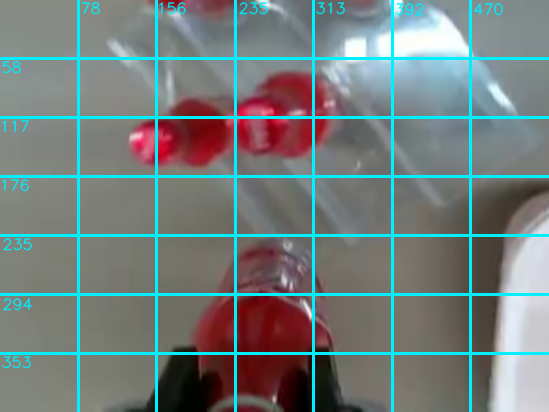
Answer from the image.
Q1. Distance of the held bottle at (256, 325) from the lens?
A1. 16.4 cm.

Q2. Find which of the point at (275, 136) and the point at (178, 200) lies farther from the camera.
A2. The point at (178, 200).

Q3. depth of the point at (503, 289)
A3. 36.8 cm.

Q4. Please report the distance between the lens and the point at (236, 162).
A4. 52.9 cm.

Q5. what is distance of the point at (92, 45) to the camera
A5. 53.6 cm.

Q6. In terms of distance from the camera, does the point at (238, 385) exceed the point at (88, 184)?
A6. No.

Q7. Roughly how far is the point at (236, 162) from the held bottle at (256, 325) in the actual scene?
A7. 37.5 cm.

